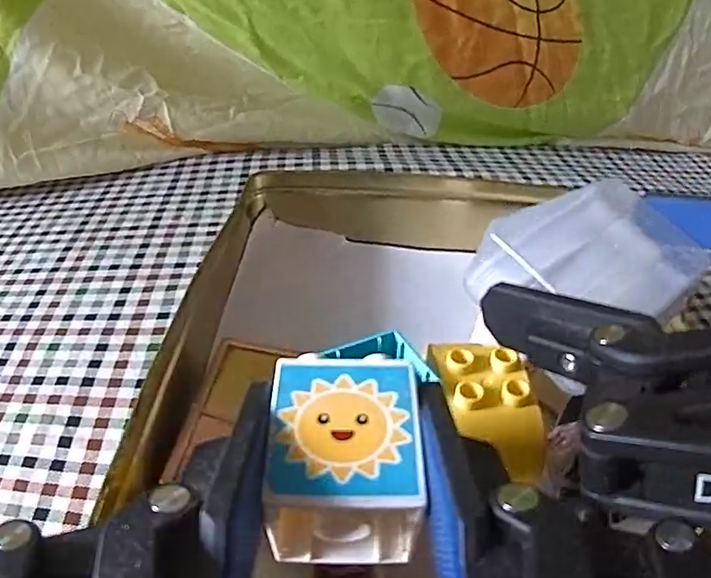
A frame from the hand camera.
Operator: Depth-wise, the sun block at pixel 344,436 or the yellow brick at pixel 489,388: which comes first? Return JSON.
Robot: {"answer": "sun block"}
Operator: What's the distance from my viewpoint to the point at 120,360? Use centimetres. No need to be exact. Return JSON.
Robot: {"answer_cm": 23}
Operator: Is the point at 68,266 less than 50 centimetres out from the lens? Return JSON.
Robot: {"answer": true}
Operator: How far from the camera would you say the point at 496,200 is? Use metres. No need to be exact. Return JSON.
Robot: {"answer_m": 0.28}
